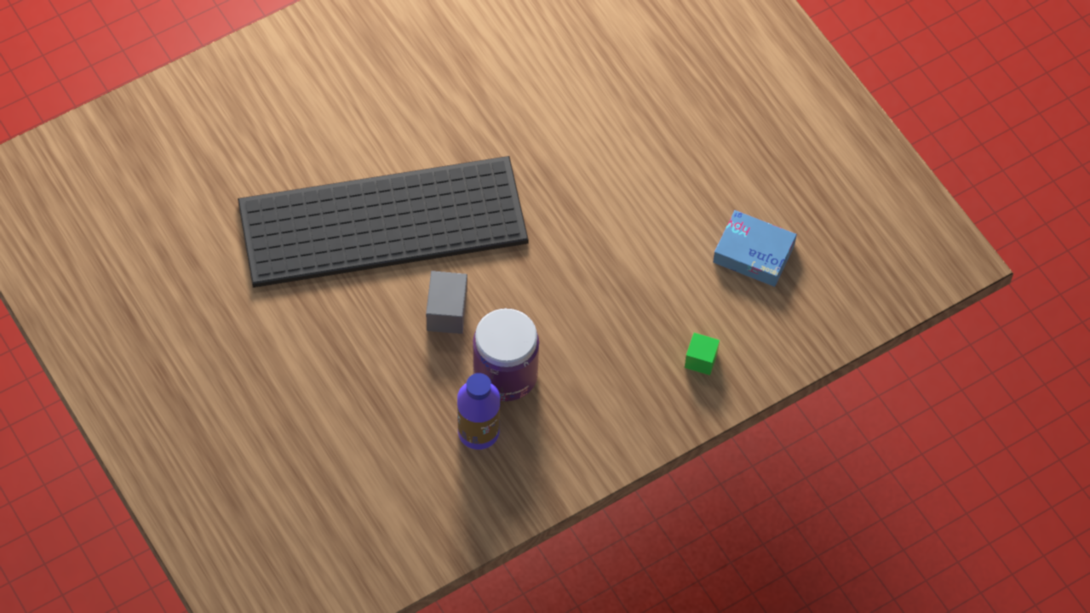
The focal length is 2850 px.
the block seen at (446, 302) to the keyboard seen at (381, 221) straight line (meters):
0.16
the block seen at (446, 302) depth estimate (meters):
3.58
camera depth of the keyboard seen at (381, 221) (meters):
3.67
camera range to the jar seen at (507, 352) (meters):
3.48
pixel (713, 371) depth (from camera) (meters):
3.59
